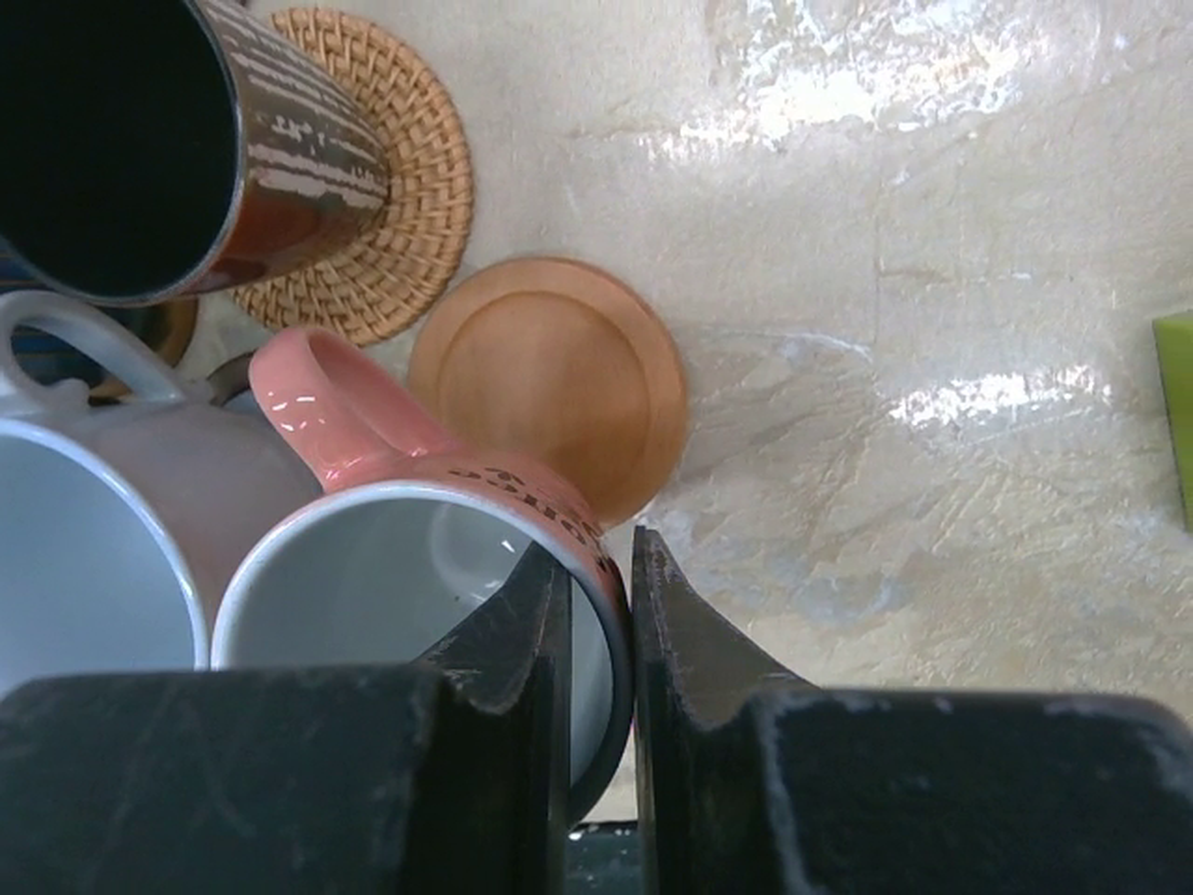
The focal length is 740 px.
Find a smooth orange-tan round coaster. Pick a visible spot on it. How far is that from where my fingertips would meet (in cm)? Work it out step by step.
Where the fingertips would meet: pixel (604, 547), depth ≈ 14.9 cm
Smooth orange-tan round coaster: pixel (541, 362), depth ≈ 22.4 cm
Ahead = object depth - fingertip depth = 22.4 - 14.9 = 7.5 cm
Right of the fingertips ≈ -2.0 cm
Down from the fingertips ≈ -4.7 cm
Total distance = sqrt(ahead^2 + right^2 + down^2) = sqrt(7.5^2 + (-2.0)^2 + (-4.7)^2) = 9.1 cm
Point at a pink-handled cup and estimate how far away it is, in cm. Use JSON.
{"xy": [416, 532], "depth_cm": 16.0}
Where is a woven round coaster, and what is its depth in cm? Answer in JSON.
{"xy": [375, 288], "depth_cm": 23.0}
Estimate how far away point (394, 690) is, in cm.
3.6
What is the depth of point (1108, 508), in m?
0.21
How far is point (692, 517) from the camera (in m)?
0.23
